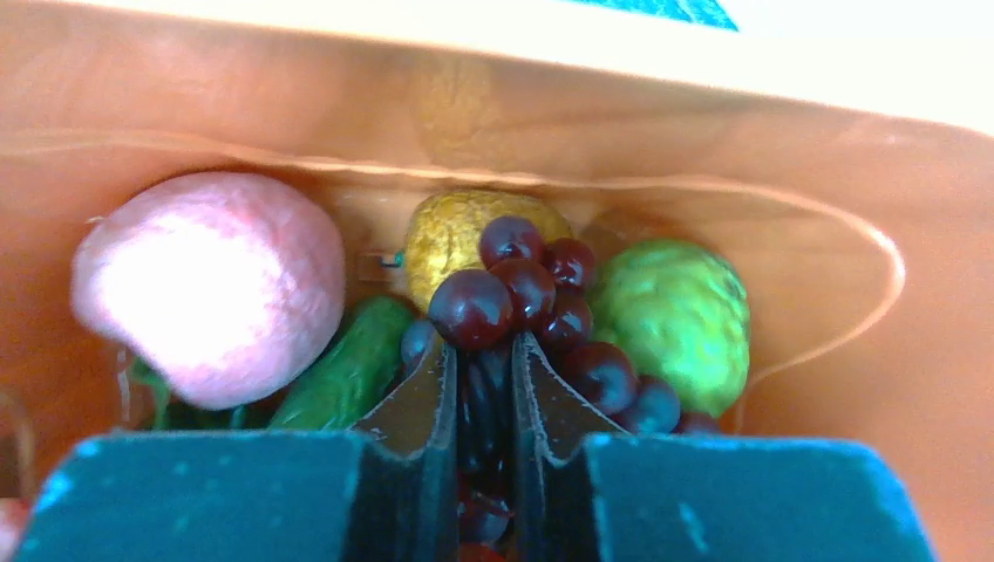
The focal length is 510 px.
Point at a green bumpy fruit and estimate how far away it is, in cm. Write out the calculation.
Location: (674, 316)
Edges: (611, 260), (749, 369)
Size in pixels = √((749 - 611)² + (369 - 260)²) = 176 px
Real size ≈ 5.7 cm
Distance from the camera = focal length × real size / size in pixels = 510 × 5.7 / 176 = 16.5 cm
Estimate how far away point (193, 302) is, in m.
0.124
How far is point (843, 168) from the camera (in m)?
0.118
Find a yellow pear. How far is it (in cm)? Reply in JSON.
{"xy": [451, 240], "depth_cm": 16.3}
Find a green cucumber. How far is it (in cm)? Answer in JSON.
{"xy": [346, 375], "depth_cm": 15.5}
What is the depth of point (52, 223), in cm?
12.0
